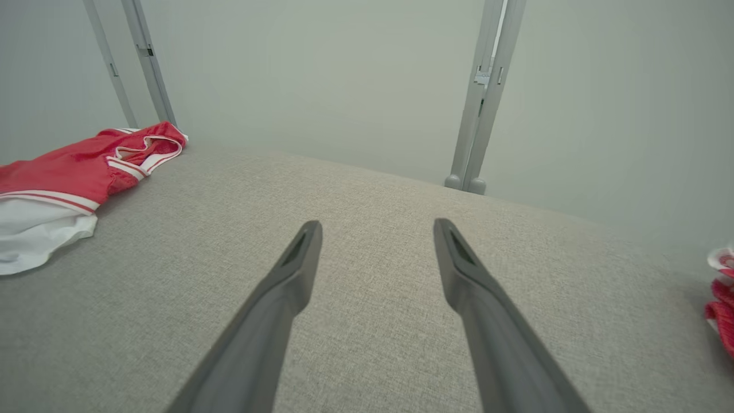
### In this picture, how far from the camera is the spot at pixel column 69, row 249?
26.0 centimeters.

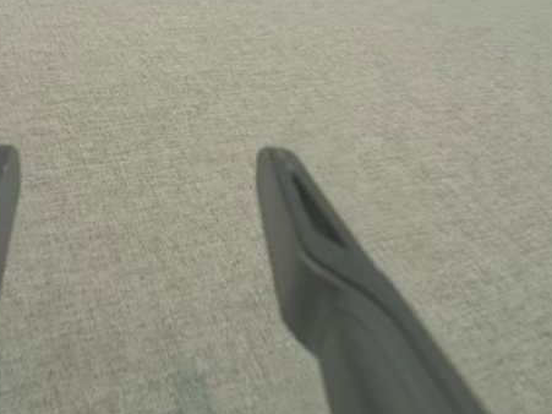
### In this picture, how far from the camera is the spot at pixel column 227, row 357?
14.6 centimeters.

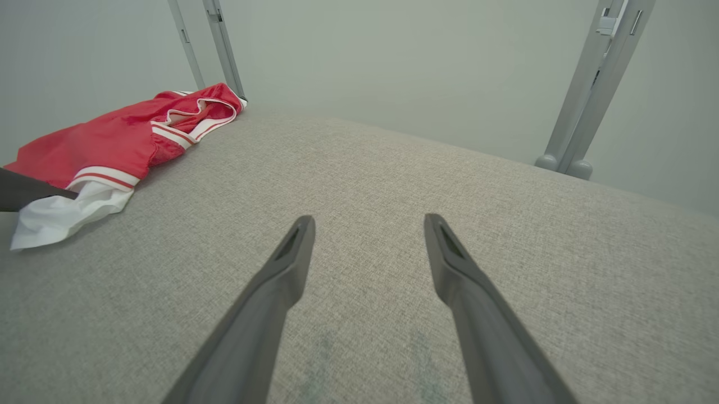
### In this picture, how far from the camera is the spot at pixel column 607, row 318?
14.1 centimeters.

